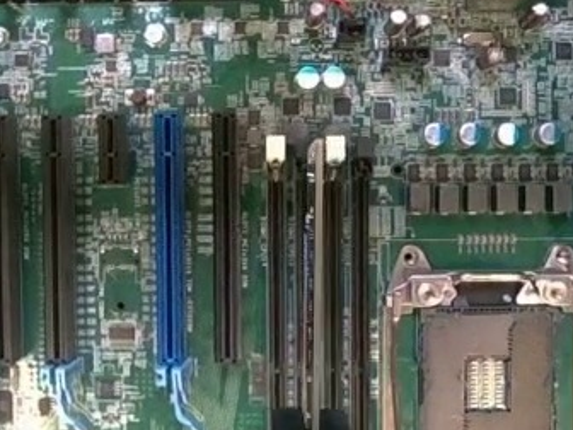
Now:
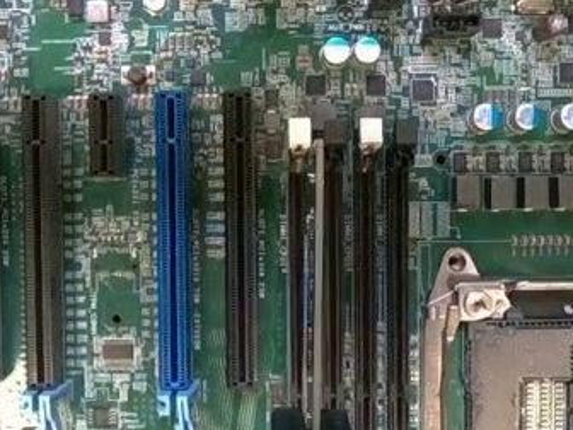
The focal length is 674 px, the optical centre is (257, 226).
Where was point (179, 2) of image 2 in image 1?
[175, 35]
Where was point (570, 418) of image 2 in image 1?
[508, 391]
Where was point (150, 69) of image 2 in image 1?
[150, 92]
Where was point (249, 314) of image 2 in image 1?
[234, 302]
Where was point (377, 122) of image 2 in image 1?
[341, 138]
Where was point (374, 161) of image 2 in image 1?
[339, 171]
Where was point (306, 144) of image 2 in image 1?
[281, 157]
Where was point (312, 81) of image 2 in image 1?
[288, 102]
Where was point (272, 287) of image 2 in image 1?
[253, 278]
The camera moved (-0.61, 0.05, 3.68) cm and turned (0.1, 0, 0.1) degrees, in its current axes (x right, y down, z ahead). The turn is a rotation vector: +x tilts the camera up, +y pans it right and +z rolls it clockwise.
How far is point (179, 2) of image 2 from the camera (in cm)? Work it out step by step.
In image 1: (175, 35)
Lens distortion: small
Corrected for the turn = (175, 35) rotated by (-0.1, 0, -0.1) degrees = (175, 36)
Disparity in y = 36 − 2 = 34 px
Pixels from centre = 36 − 226 = -190 px
Depth = (focal length × move down − pixels from centre × move ahead) ÷ disparity = (674 × 0.05 − (-190) × 3.68) ÷ 34 = (33.7 − (-699.2)) ÷ 34 = 732.9 ÷ 34 = 21.6 cm
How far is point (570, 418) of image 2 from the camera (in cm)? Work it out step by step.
In image 1: (508, 391)
Lens distortion: small
Corrected for the turn = (508, 391) rotated by (-0.1, 0, -0.1) degrees = (508, 392)
Disparity in x = 508 − 570 = -62 px
Pixels from centre = 508 − 257 = 251 px
Depth = (focal length × move right − pixels from centre × move ahead) ÷ disparity = (674 × (-0.61) − 251 × 3.68) ÷ (-62) = (-411.14 − 923.68) ÷ (-62) = -1334.82 ÷ (-62) = 21.5 cm
